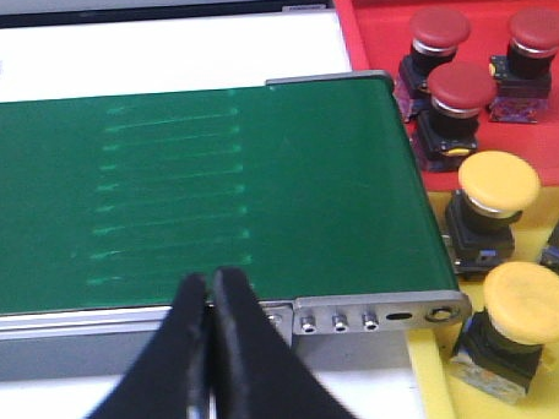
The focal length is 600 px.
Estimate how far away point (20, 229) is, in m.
0.314
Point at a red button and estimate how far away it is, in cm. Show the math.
Pixel: (462, 85)
Endpoints: (428, 85), (495, 85)
Size in the image = 495 - 428 = 67 px
Physical size: about 3.7 cm
Depth = focal length * physical size / size in the image = 600 * 3.7 / 67 = 33.1 cm
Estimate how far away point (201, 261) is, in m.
0.294
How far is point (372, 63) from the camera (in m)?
0.486
